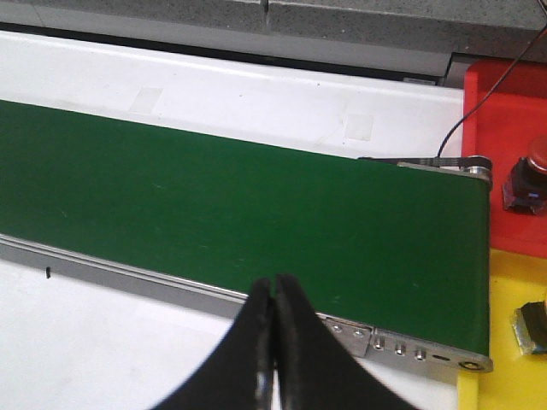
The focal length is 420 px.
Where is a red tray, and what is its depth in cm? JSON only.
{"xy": [511, 119], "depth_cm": 47.9}
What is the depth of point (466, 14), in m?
0.45
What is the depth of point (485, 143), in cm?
46.3
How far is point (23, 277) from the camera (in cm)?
42.0
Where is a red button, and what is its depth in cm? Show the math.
Position in the image: (538, 145)
Endpoints: (537, 137), (537, 170)
Size in the image = 170 - 137 = 33 px
Real size ~ 2.8 cm
Depth = focal length * real size / size in the image = 420 * 2.8 / 33 = 35.6 cm
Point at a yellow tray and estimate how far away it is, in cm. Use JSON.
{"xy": [515, 386], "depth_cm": 32.8}
